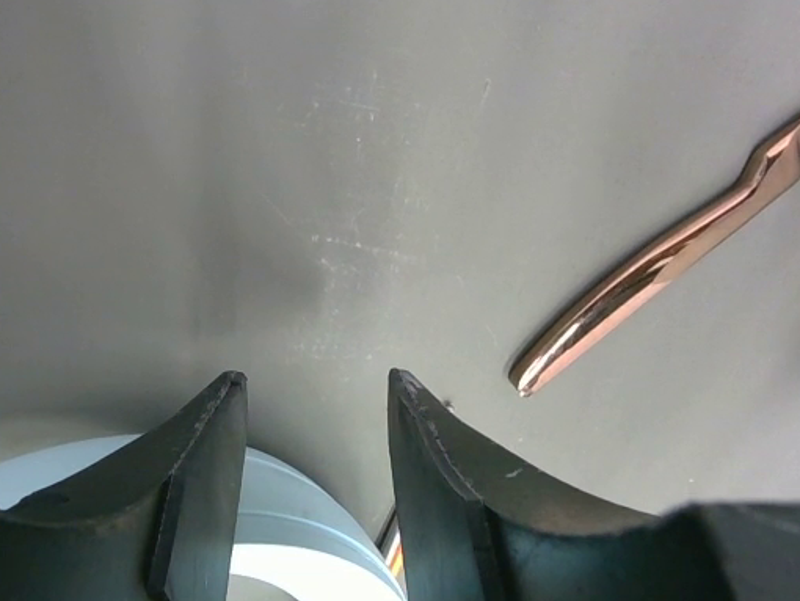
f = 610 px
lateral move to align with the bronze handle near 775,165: 14 centimeters right
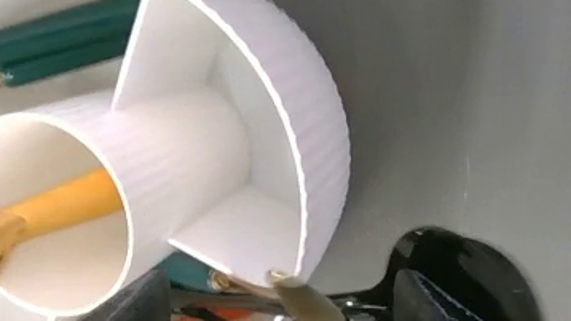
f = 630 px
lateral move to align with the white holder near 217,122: 3 centimeters left
